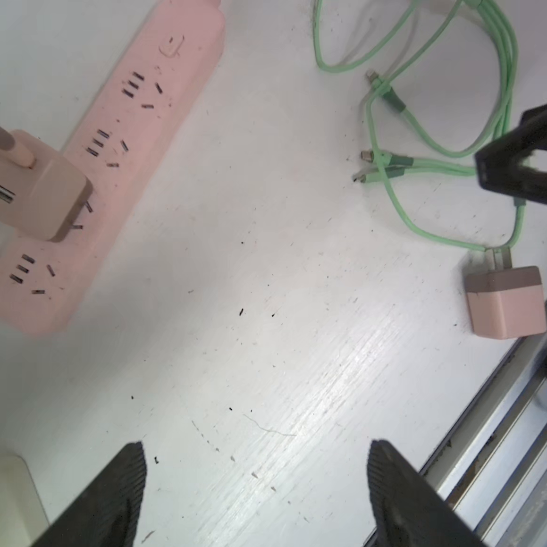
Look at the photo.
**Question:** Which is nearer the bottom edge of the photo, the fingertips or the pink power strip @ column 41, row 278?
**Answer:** The fingertips are nearer the bottom of the photo than the pink power strip @ column 41, row 278.

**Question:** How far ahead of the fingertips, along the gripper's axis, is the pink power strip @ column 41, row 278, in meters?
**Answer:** Approximately 0.107 m.

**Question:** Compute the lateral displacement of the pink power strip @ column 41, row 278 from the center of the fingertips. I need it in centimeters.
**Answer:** It comes to 12.9 cm left.

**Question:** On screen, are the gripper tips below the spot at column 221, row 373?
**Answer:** Yes.

